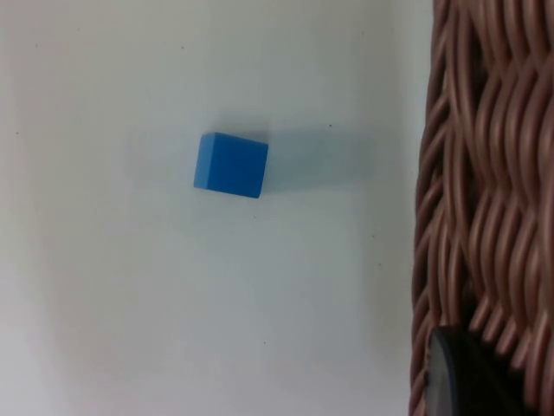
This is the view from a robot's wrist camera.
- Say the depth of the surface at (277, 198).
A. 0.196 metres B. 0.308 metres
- B
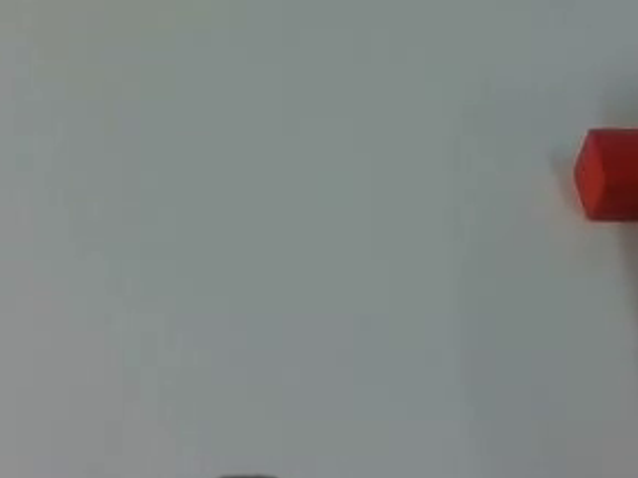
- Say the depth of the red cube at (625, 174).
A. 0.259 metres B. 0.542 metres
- B
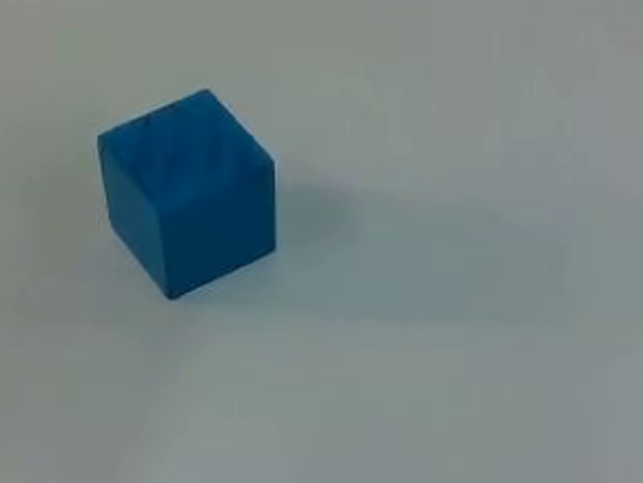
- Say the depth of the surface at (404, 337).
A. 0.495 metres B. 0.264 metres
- A
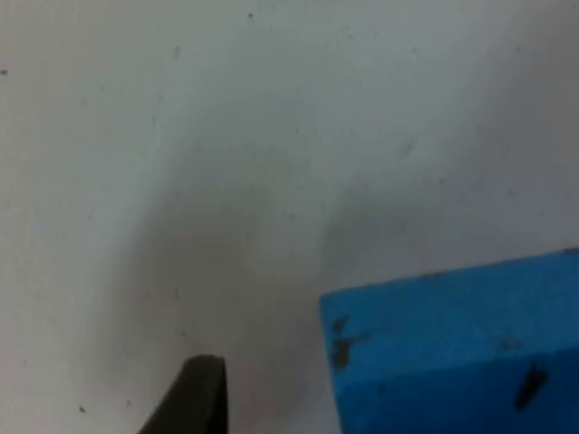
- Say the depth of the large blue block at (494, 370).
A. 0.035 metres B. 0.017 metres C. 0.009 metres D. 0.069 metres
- D
